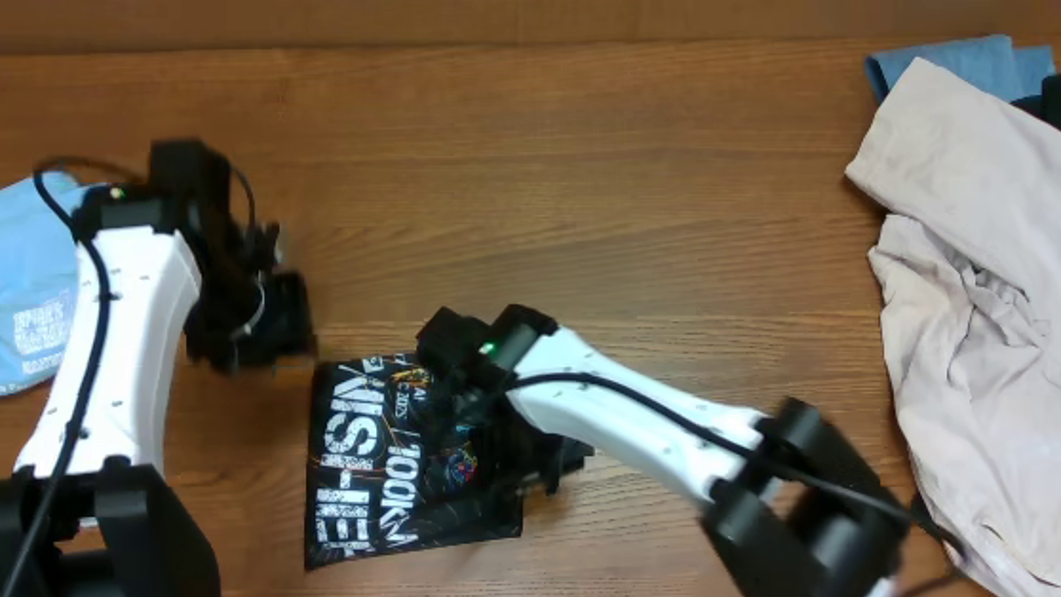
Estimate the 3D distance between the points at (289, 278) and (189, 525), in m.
0.302
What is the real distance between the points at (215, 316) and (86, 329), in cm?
17.1
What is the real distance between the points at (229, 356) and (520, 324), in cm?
26.2
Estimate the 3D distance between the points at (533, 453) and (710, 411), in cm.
25.0
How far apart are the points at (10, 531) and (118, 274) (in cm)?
16.4
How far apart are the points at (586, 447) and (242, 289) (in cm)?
32.2
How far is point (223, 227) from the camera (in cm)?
61.4
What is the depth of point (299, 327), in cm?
71.2
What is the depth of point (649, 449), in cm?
51.5
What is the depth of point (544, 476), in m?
0.770
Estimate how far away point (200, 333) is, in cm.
73.0
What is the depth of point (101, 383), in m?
0.467
